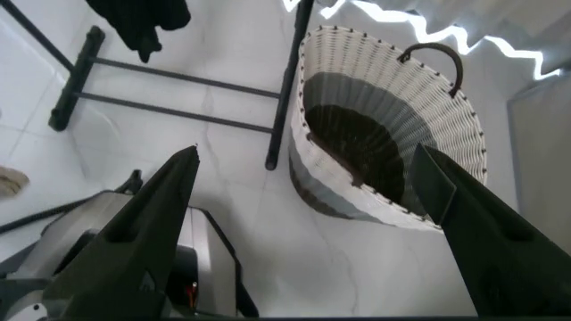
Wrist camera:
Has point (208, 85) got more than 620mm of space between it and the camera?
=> Yes
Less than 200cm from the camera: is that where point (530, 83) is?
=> Yes
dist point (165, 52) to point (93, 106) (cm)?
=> About 31.6cm
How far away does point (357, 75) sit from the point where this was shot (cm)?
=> About 75.1cm
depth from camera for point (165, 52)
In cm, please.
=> About 106.5cm
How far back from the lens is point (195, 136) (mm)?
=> About 988mm
